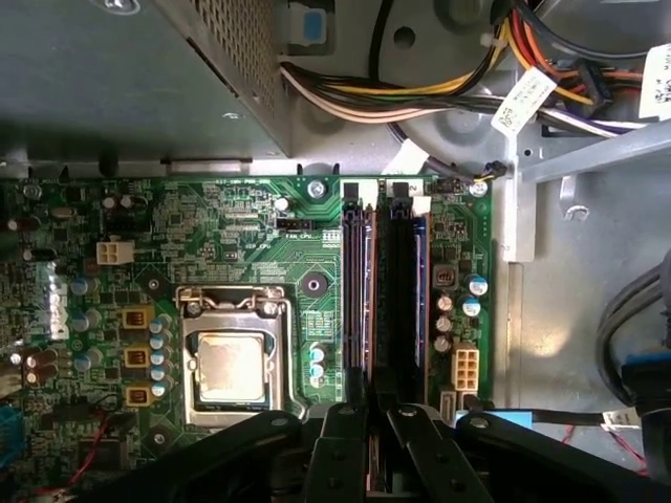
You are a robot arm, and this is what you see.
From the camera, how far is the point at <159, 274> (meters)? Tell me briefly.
In camera coordinates, the point at <159, 274> has a depth of 0.192 meters.
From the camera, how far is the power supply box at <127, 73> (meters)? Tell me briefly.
In camera coordinates, the power supply box at <127, 73> has a depth of 0.086 meters.
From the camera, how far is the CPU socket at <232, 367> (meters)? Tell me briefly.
In camera coordinates, the CPU socket at <232, 367> has a depth of 0.190 meters.
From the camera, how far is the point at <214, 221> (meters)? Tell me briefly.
In camera coordinates, the point at <214, 221> has a depth of 0.190 meters.
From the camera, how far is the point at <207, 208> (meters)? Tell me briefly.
In camera coordinates, the point at <207, 208> has a depth of 0.190 meters.
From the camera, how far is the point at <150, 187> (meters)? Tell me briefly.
In camera coordinates, the point at <150, 187> has a depth of 0.190 meters.
